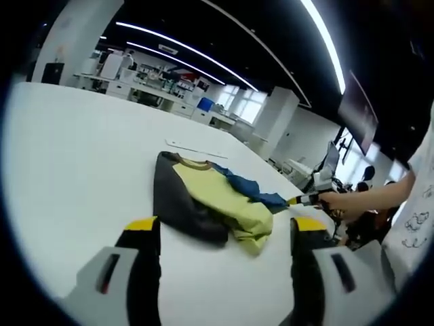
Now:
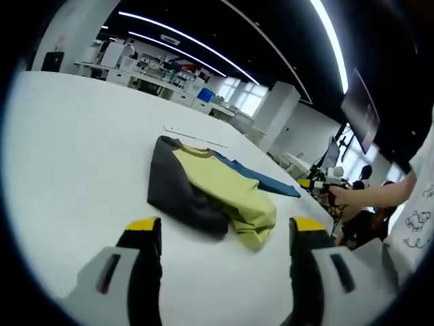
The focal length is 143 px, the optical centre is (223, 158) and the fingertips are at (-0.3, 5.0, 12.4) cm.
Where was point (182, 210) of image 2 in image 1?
[185, 223]
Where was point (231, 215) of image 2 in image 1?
[231, 225]
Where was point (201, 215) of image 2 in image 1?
[203, 227]
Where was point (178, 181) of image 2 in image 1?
[179, 196]
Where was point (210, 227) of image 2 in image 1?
[211, 237]
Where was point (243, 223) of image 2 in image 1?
[242, 231]
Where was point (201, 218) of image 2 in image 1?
[203, 229]
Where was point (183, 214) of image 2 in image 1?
[186, 227]
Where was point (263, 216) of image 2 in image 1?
[260, 224]
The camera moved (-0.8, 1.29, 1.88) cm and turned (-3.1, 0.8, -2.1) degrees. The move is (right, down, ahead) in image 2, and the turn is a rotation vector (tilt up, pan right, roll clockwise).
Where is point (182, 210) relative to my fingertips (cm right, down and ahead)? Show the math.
Match in image 1: (185, 223)
Lens distortion: small
Without the rotation = (185, 223) rotated by (3.1, -0.8, 2.1) degrees = (182, 213)
Shift in y = 213 - 210 = 3 px, too small to triangulate
Depth by eye ≈ 18.8 cm
Right of the camera ≈ -5.9 cm
Down from the camera ≈ 7.3 cm
From the fingertips = (right, down, depth) - fingertips = (-5.9, 7.3, 18.8) - (-0.3, 5.0, 12.4) = (-5.6, 2.3, 6.4) cm
If I closed now, would that point be between the fingertips? no
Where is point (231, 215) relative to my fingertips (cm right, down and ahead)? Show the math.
Match in image 1: (231, 225)
Lens distortion: small
Without the rotation = (231, 225) rotated by (3.1, -0.8, 2.1) degrees = (227, 216)
Shift in x = 227 - 231 = -4 px, too small to triangulate
Depth by eye ≈ 23.5 cm
Right of the camera ≈ 1.4 cm
Down from the camera ≈ 9.8 cm
From the fingertips = (right, down, depth) - fingertips = (1.4, 9.8, 23.5) - (-0.3, 5.0, 12.4) = (1.7, 4.8, 11.1) cm
If I closed now, would that point be between the fingertips? no
